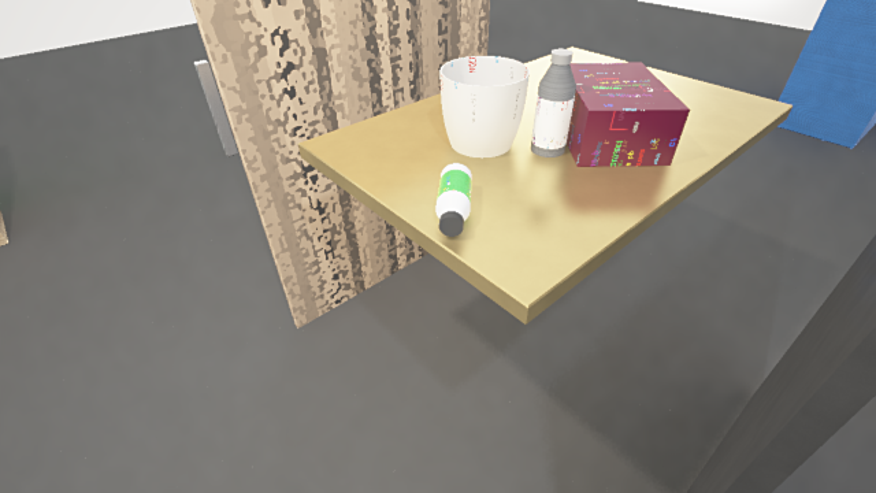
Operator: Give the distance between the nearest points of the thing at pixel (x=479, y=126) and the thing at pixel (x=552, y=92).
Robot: 0.6 inches
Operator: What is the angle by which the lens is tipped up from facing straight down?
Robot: 50°
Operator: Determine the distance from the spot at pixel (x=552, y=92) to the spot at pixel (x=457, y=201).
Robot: 9.4 inches
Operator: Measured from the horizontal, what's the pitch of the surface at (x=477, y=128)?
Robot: 82°
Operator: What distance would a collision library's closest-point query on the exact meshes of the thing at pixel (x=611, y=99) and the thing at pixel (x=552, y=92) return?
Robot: 0.3 inches
